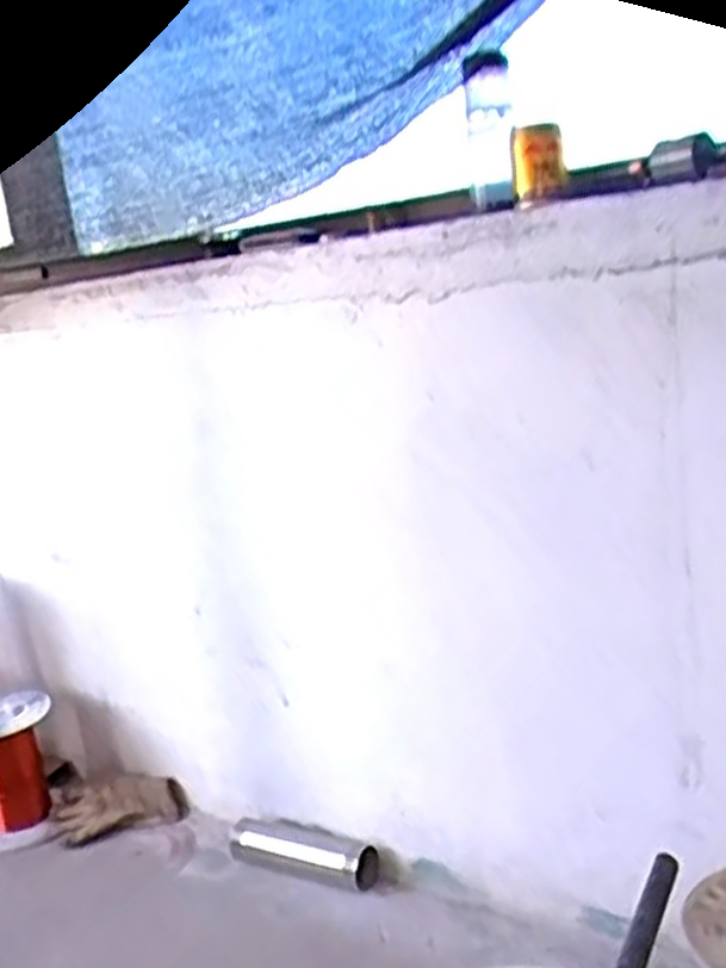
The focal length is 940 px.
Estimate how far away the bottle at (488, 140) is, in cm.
111.9
